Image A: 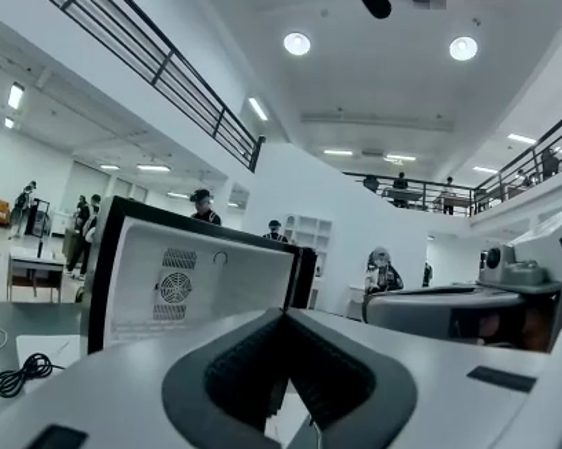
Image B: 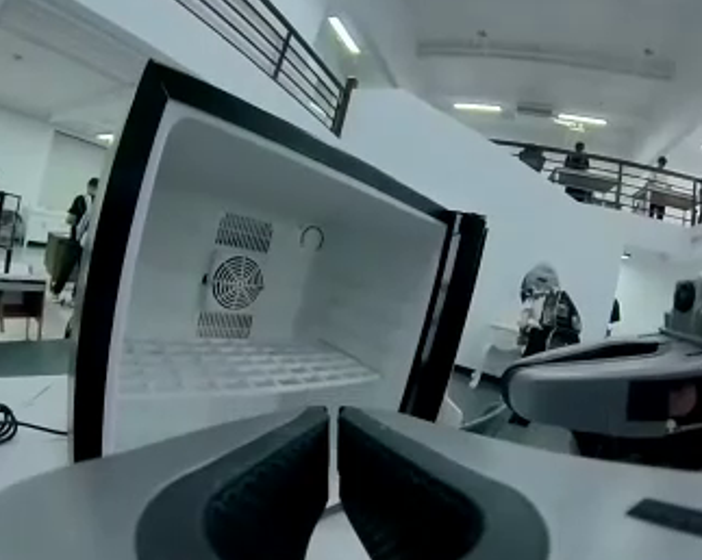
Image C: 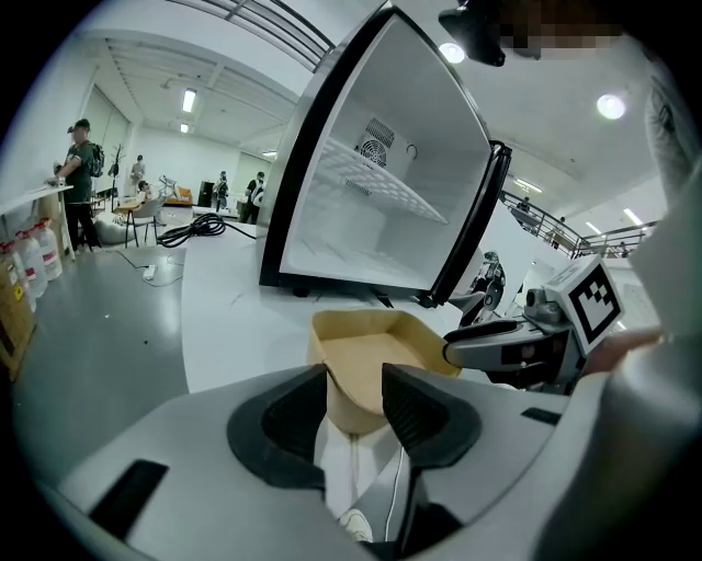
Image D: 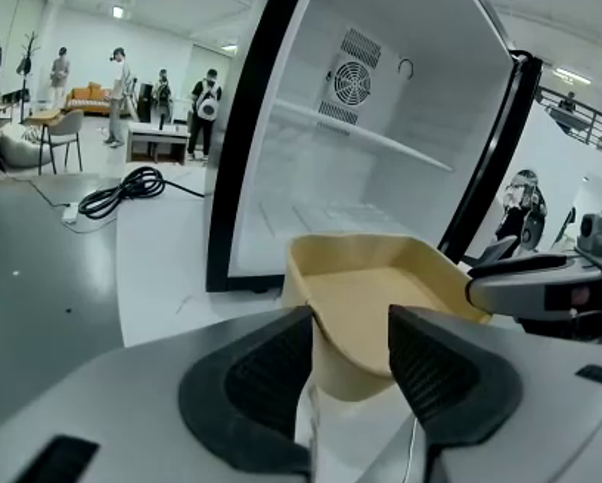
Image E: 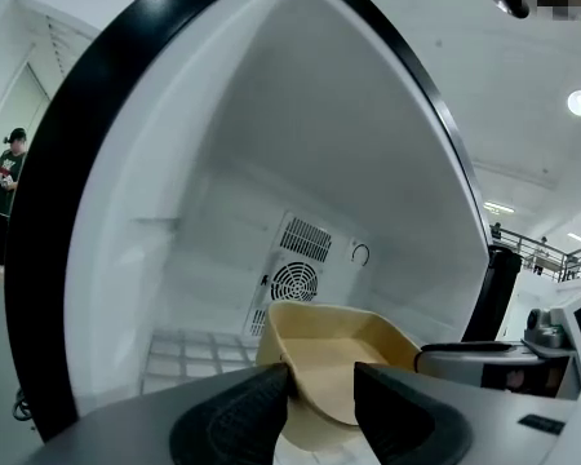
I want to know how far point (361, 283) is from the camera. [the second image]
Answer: Roughly 0.53 meters from the viewpoint.
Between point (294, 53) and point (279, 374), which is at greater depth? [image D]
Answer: Point (294, 53), by depth.
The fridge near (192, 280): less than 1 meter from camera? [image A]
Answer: yes
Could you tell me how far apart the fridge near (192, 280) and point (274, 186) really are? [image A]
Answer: Close to 3.97 meters.
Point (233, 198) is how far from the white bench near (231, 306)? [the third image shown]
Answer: That's roughly 5.25 meters.
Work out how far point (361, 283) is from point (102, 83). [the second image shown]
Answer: I get 4.06 meters.
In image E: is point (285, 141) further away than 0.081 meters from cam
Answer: yes
